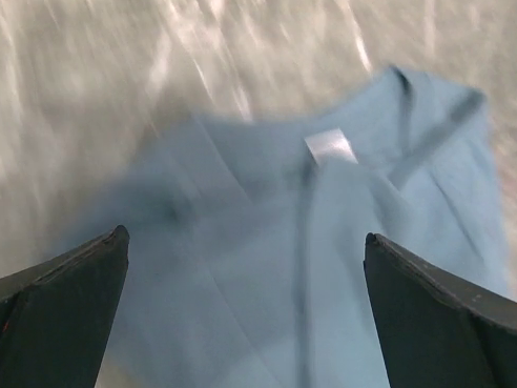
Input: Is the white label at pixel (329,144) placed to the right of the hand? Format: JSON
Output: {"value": true}
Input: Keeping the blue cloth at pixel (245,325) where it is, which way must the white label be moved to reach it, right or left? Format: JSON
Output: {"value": "left"}
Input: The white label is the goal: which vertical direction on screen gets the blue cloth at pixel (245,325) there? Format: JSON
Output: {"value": "up"}
